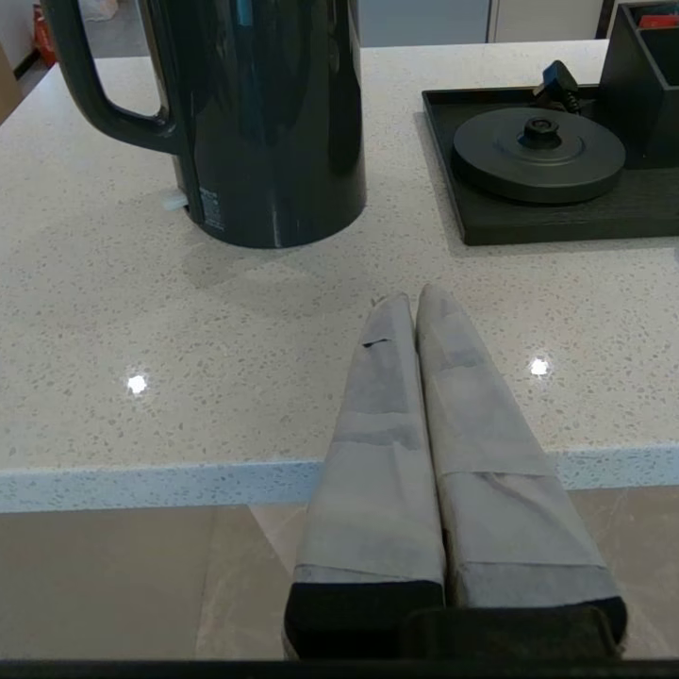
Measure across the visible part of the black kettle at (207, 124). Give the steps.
Physical size ≈ 17.7 cm
Edge pixels: (91, 124), (361, 124)
Size in the image = 361 − 91 = 270 px
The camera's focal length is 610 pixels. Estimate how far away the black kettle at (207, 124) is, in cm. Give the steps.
Distance from the camera = focal length × physical size / size in the image = 610 × 17.7 / 270 = 40.0 cm
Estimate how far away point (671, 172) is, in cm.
51.1
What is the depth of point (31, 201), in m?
0.510
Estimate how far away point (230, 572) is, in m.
1.201
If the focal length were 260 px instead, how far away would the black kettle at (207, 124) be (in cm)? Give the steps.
Distance from the camera = focal length × physical size / size in the image = 260 × 17.7 / 270 = 17.0 cm
